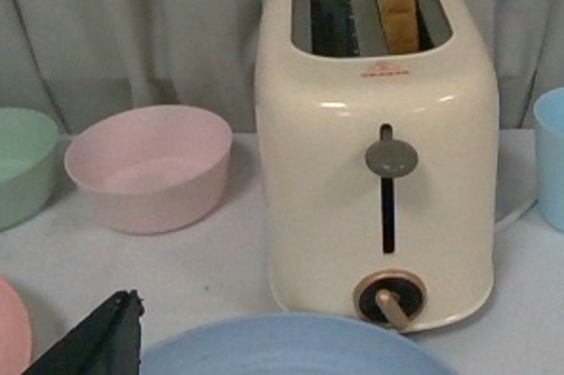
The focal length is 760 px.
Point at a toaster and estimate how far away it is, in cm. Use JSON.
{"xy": [378, 143], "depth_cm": 35.2}
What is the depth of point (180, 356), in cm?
40.1
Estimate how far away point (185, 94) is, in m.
0.598
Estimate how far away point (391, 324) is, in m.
0.403
